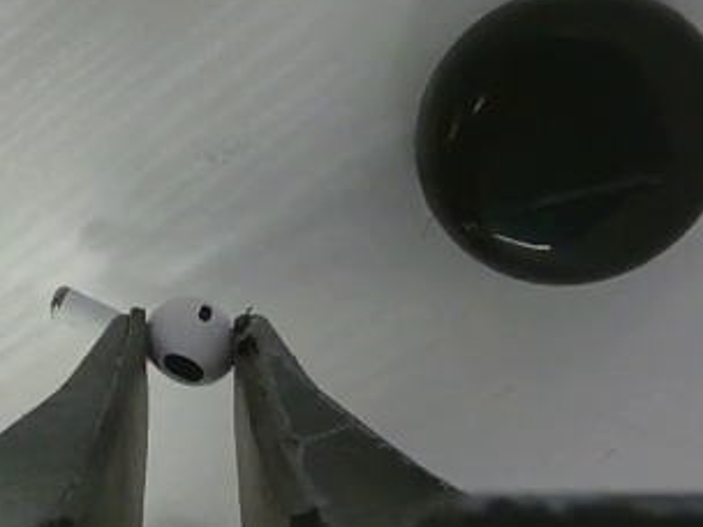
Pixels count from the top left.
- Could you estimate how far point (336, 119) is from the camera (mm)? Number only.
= 159
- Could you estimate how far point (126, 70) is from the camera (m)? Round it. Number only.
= 0.15
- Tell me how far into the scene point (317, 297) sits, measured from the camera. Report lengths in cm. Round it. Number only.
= 17
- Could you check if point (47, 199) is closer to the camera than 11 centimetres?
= No.
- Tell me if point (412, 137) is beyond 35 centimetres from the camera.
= No.
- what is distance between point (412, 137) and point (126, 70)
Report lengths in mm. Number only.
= 52
